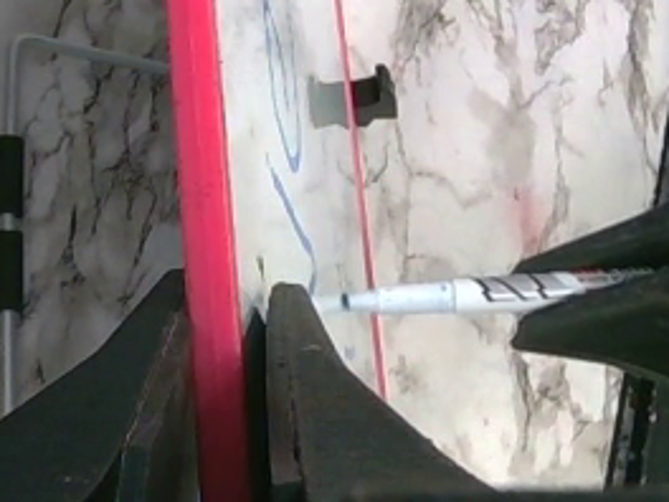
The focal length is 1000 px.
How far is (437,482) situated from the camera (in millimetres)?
77

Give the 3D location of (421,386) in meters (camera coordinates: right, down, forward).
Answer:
(0.037, 0.058, 0.439)

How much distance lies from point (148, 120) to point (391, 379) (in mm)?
152

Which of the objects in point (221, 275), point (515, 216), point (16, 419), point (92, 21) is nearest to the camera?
point (16, 419)

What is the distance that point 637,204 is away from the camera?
59.0 centimetres

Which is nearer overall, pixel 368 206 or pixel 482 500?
pixel 482 500

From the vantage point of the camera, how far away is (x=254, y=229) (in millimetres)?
138

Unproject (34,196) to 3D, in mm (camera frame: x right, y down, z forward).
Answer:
(-102, -19, 332)

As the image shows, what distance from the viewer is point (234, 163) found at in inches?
5.04

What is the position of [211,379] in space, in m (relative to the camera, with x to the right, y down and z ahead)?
(-0.015, 0.015, 0.117)

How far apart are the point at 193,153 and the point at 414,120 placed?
35.7cm

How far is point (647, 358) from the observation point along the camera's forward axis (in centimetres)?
28.1

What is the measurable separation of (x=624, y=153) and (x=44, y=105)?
1.219ft

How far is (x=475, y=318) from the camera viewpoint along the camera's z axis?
0.472 metres

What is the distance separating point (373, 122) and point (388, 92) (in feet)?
0.143

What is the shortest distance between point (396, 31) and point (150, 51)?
146 millimetres

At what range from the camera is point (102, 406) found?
0.310ft

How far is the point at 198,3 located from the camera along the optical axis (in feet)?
0.417

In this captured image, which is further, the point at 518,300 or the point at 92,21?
the point at 92,21

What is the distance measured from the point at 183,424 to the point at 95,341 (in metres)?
0.230

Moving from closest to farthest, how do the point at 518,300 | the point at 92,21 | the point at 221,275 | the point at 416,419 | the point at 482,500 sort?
the point at 482,500, the point at 221,275, the point at 518,300, the point at 92,21, the point at 416,419

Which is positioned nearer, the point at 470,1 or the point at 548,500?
the point at 548,500

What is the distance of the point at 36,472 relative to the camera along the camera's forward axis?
0.078m
